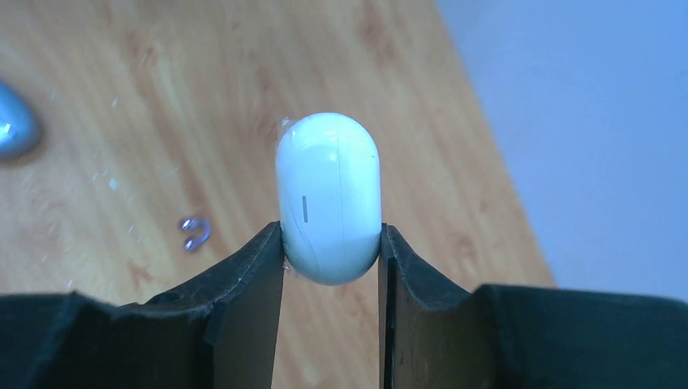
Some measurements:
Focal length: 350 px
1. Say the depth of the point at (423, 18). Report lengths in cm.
It's about 51.7 centimeters away.
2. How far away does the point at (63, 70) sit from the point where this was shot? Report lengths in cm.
It's roughly 27.6 centimeters from the lens.
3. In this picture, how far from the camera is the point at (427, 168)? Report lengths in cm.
That's 45.6 centimeters.
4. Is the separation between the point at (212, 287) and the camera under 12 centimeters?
Yes.
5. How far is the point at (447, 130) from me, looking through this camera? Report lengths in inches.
19.3 inches or so.
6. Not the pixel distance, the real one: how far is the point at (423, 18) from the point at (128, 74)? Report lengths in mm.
It's about 409 millimeters.
